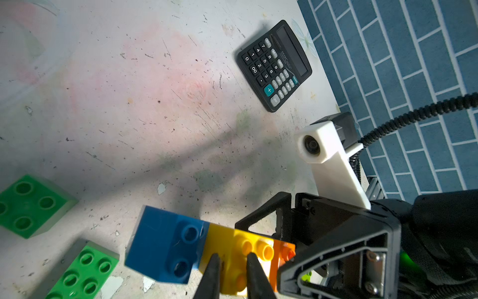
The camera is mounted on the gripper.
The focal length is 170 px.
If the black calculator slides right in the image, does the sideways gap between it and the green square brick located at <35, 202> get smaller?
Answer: No
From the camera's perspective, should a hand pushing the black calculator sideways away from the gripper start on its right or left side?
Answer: Left
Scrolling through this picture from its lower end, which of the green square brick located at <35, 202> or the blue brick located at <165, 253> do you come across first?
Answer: The blue brick
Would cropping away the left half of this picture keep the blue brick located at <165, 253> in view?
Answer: No
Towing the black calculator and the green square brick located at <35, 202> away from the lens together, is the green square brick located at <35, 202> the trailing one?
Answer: Yes
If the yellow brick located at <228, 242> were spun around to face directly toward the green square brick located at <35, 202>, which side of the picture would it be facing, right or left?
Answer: Left
